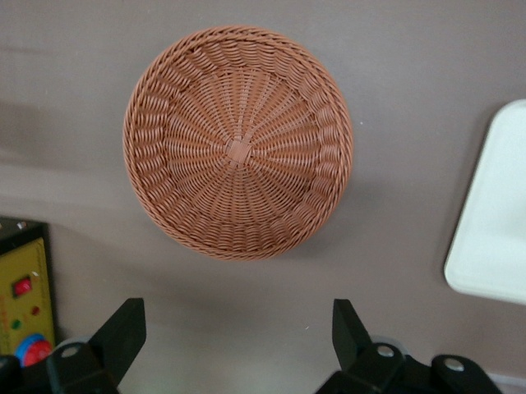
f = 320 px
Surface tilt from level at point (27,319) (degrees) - 89°
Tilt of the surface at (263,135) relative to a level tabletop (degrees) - 1°
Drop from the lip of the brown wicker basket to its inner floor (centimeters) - 4.3 cm
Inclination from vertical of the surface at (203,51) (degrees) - 33°
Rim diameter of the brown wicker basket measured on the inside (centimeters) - 27.4 cm
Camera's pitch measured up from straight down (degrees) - 16°
